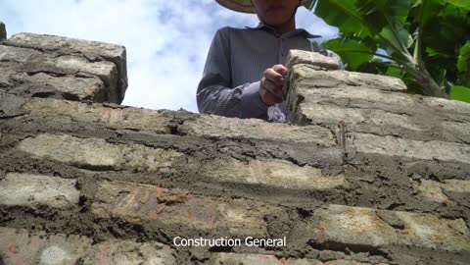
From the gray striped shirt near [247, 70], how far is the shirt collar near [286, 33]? 0.25 metres
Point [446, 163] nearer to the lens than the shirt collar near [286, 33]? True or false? true
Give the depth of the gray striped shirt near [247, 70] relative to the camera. It's about 2.51 metres away.
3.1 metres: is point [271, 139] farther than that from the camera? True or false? false
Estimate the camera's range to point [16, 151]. Looks like 1.81 metres.
